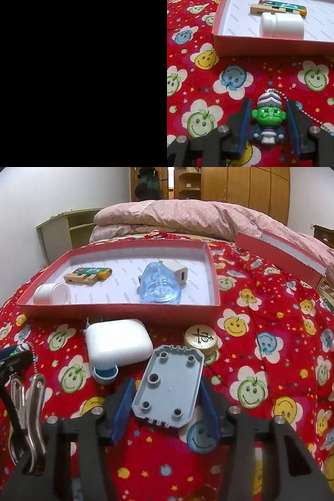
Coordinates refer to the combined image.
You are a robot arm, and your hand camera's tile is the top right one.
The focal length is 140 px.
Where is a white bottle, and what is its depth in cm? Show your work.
Location: (283, 24)
Edges: (260, 24), (304, 26)
Size in the image = sqrt((304 - 260)^2 + (26 - 24)^2) = 44 px
True size: about 4.4 cm
Depth = focal length * true size / size in the image = 140 * 4.4 / 44 = 14.0 cm
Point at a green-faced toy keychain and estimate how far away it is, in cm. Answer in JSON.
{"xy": [269, 117], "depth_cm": 10.5}
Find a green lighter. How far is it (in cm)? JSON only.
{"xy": [287, 5], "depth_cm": 20.9}
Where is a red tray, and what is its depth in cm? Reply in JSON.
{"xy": [303, 49], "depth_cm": 14.5}
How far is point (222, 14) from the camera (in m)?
0.173
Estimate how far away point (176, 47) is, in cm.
15.4
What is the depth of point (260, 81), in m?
0.139
